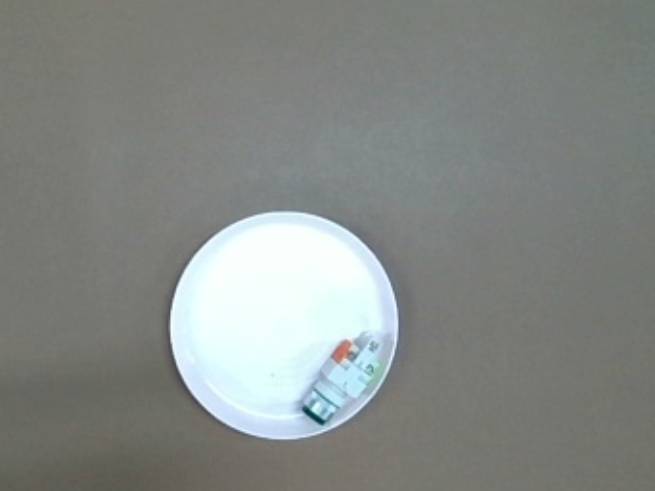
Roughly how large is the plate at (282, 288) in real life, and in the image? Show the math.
True size ~ 18.5 cm
Edges: (284, 211), (284, 438)
Size in pixels = 438 - 211 = 227 px
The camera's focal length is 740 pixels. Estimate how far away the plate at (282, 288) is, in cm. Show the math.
Distance from the camera = focal length * true size / size in pixels = 740 * 18.5 / 227 = 60.3 cm
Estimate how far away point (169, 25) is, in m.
0.59
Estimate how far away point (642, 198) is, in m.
0.61
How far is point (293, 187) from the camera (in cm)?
60.6
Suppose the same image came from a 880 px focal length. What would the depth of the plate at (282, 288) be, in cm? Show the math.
Distance from the camera = focal length * true size / size in pixels = 880 * 18.5 / 227 = 71.7 cm
